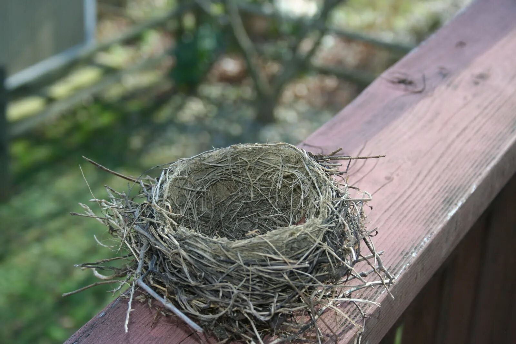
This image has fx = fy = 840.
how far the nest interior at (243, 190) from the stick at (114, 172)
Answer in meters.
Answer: roughly 0.088 m
